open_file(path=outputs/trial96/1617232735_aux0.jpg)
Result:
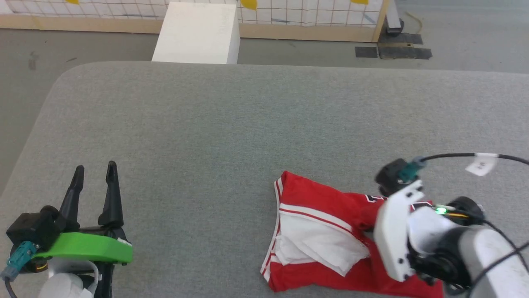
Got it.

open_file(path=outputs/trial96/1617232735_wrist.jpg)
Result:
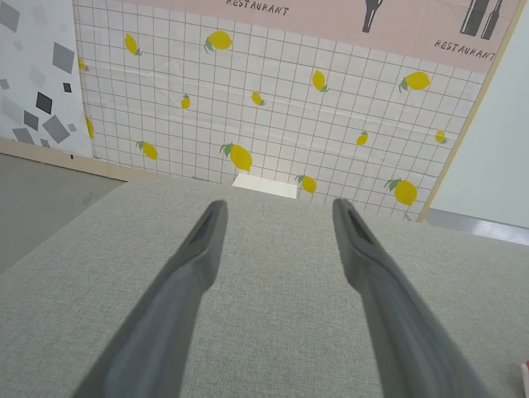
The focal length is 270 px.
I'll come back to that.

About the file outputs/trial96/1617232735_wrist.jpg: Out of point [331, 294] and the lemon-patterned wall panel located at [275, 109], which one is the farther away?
The lemon-patterned wall panel located at [275, 109]
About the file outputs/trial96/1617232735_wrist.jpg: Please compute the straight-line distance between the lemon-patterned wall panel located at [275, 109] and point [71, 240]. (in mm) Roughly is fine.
698 mm
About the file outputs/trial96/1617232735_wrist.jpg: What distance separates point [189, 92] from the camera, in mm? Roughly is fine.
877 mm
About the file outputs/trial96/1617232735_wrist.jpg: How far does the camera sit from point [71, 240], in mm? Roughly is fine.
316 mm
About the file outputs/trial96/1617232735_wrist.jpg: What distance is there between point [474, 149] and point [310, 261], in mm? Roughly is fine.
1057 mm
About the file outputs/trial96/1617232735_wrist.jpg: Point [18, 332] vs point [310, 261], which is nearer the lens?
Point [18, 332]
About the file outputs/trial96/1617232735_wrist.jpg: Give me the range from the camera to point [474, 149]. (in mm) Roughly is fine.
1008 mm
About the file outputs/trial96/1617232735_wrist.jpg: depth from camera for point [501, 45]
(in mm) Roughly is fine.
694 mm
